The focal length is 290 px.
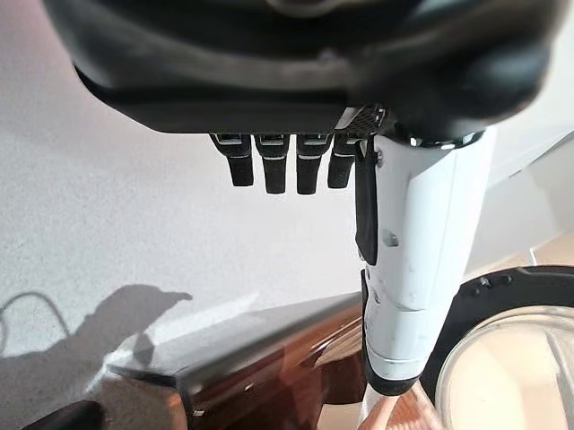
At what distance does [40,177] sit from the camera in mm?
518

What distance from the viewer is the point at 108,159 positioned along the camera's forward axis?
0.61m

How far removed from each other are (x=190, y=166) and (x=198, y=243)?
0.681 ft

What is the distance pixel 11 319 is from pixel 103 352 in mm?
132

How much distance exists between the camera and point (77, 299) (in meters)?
0.47

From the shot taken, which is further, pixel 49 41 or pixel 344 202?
pixel 344 202

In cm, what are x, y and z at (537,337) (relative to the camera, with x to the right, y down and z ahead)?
(31.4, 16.3, 37.4)

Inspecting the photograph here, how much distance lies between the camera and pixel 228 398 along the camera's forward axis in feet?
0.75

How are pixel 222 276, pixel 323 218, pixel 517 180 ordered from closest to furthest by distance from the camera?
pixel 222 276 < pixel 323 218 < pixel 517 180

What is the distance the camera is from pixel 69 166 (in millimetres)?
556

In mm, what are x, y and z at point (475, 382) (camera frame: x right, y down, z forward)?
(261, 247, 418)

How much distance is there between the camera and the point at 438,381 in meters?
0.43

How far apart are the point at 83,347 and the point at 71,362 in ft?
0.08

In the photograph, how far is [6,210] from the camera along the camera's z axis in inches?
18.37

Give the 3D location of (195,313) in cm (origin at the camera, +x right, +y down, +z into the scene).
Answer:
(-19.4, 20.0, 56.6)

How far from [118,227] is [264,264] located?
0.32m

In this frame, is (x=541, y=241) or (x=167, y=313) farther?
(x=541, y=241)

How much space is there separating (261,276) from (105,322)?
1.054 ft

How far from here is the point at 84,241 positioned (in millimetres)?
511

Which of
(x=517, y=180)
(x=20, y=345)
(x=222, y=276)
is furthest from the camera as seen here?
(x=517, y=180)

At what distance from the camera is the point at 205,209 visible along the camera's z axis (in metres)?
0.69

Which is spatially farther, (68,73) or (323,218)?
(323,218)

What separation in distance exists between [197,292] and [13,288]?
277 mm
